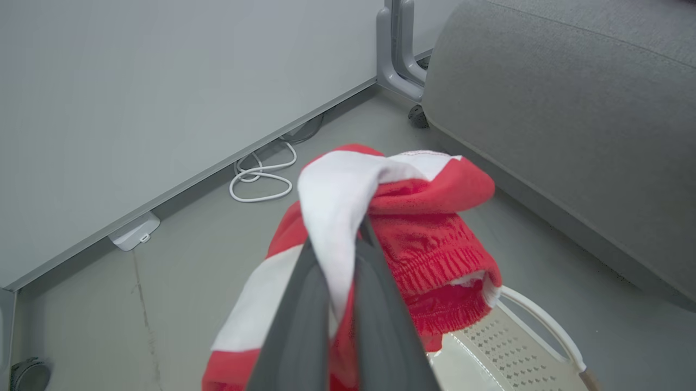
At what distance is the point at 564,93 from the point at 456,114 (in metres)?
0.170

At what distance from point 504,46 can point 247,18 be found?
408 millimetres

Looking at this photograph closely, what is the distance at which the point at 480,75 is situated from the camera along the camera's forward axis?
0.394 meters

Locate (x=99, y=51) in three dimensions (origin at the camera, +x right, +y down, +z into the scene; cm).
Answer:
(-34.9, -19.2, 35.1)

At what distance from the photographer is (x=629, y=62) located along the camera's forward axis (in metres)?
0.261

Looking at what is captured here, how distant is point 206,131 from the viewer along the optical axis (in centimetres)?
52.0

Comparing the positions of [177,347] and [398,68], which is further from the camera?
[398,68]

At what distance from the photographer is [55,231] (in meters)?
0.447

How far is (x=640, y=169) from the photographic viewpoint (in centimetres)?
28.1

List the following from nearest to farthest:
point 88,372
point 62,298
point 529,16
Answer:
point 529,16 → point 88,372 → point 62,298

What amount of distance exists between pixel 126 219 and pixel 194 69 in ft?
1.104

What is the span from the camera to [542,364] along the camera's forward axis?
0.926 ft

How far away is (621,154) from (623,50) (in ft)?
0.370

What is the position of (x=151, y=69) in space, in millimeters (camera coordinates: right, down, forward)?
(-309, -186, 404)

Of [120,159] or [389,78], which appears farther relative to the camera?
[389,78]

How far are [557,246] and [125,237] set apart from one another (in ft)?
2.797

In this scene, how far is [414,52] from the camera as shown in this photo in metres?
0.757

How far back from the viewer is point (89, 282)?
1.703 feet

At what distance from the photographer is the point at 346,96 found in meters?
0.702

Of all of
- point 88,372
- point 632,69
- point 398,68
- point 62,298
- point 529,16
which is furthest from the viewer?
point 398,68

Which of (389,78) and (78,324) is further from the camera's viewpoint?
(389,78)

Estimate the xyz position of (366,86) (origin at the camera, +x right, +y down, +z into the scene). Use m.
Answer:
(0.049, -0.278, 0.725)

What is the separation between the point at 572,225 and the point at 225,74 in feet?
2.077
